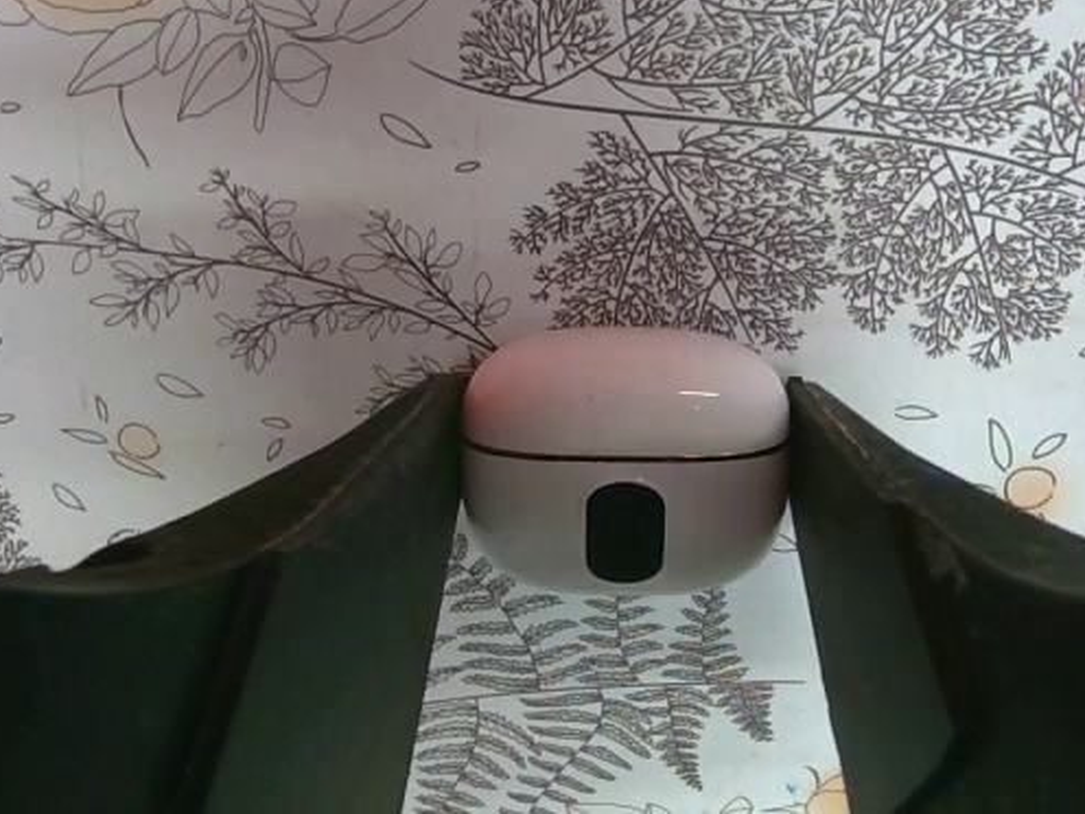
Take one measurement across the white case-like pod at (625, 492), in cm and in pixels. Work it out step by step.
True span ≈ 4.1 cm
Edge pixels: (625, 329), (625, 591)
Apparent span = 591 - 329 = 262 px
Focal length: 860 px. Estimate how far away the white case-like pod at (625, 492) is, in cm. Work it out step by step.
Distance from the camera = focal length * true span / apparent span = 860 * 4.1 / 262 = 13.5 cm
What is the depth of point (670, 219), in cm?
14.2
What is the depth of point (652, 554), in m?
0.132
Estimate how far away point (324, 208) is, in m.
0.141
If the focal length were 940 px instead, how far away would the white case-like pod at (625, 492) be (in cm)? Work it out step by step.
Distance from the camera = focal length * true span / apparent span = 940 * 4.1 / 262 = 14.7 cm
